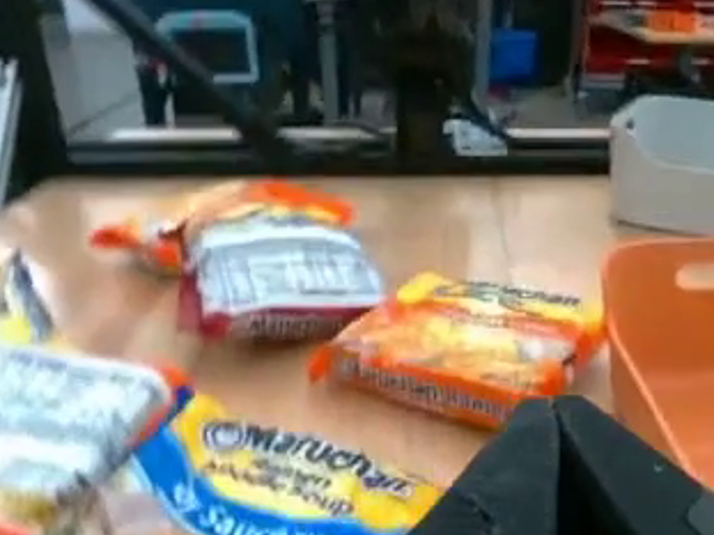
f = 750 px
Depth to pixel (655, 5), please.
398.4 cm
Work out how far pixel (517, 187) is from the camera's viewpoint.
69.2 cm
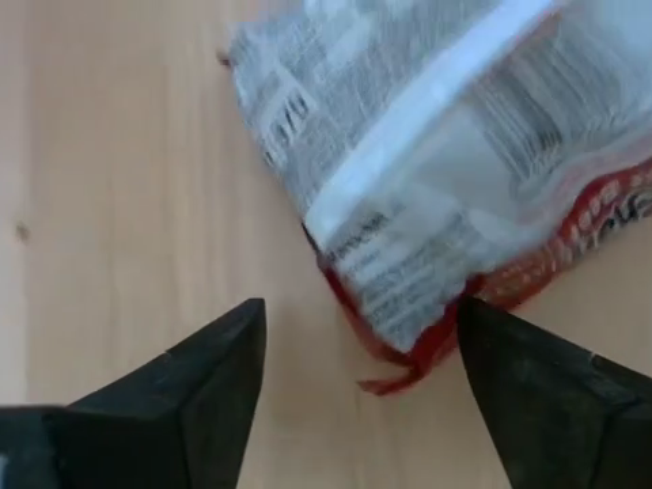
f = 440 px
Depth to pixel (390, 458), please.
11.9 cm
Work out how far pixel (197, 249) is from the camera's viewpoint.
13.2 cm
